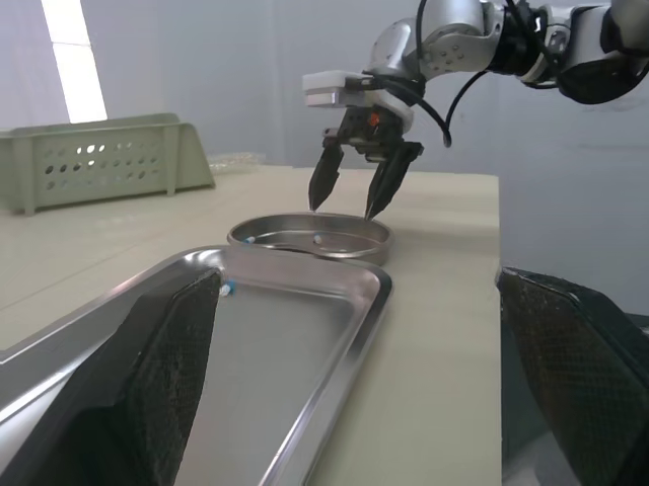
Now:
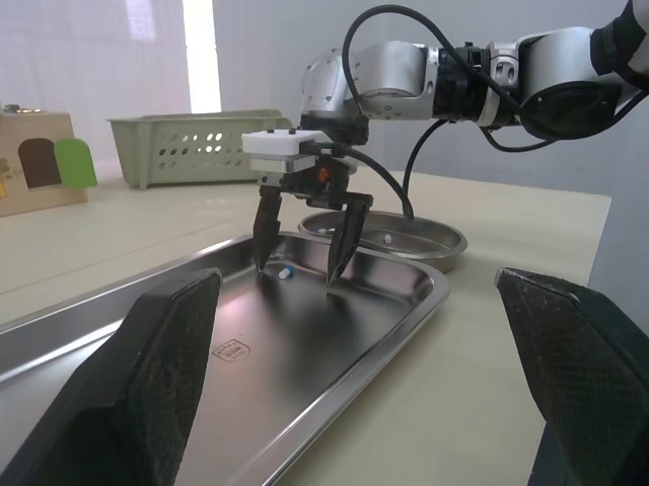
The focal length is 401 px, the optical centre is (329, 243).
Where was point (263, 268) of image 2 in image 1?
hidden
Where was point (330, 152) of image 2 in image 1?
moved
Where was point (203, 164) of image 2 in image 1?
[100, 179]
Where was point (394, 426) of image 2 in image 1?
[379, 424]
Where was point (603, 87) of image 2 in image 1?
moved
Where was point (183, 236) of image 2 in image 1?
[97, 264]
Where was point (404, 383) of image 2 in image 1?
[375, 381]
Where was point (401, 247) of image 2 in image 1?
[332, 246]
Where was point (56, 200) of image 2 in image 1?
out of view
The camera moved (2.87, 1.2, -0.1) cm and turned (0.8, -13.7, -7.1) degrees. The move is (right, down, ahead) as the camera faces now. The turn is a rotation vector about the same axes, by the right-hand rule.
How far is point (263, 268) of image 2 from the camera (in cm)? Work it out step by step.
Same point in image 1: hidden, so can't triangulate
Depth ≈ 36.3 cm
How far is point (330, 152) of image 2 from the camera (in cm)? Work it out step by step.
Same point in image 1: it moved, so can't triangulate
Depth ≈ 29.6 cm
